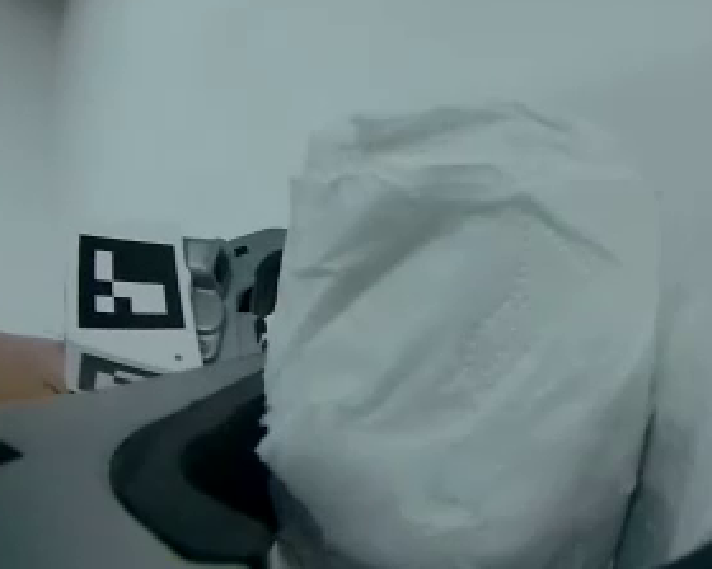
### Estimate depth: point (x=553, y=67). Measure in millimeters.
280mm.

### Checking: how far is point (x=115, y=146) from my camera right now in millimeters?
1042mm.

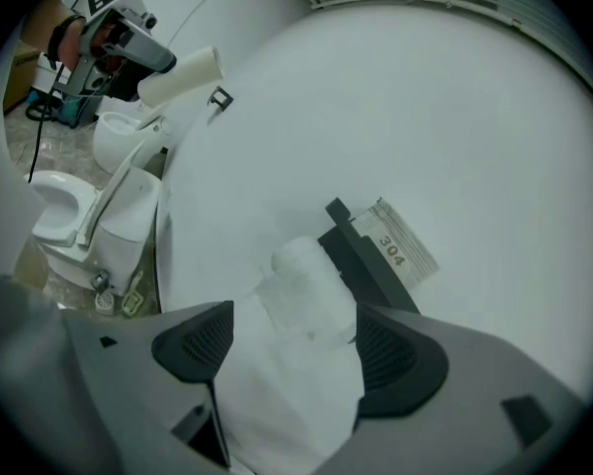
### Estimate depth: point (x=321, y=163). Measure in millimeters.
297mm.

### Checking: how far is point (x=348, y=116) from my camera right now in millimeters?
281mm.

